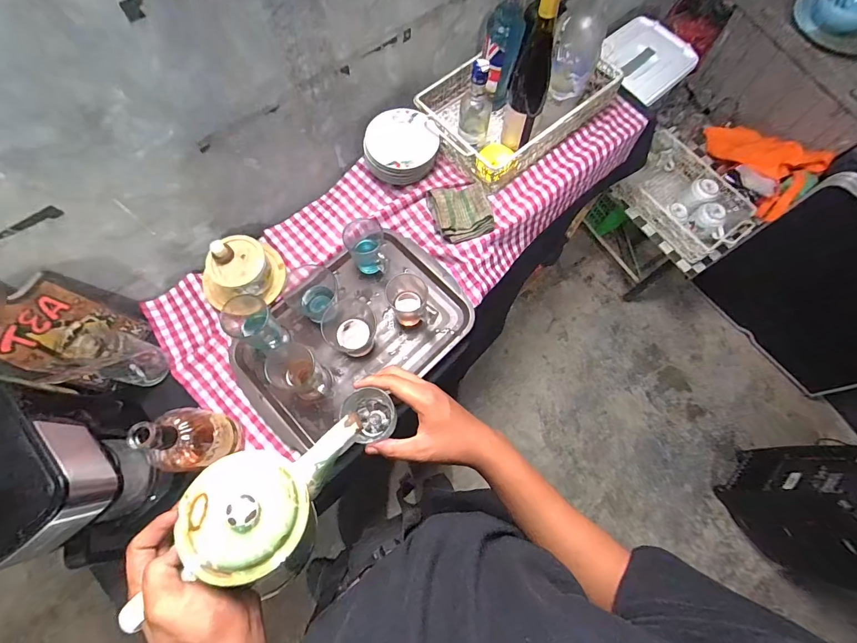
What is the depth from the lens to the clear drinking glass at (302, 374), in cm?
68.1
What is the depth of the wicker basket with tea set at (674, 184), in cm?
118.0
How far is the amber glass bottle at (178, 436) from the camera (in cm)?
58.7
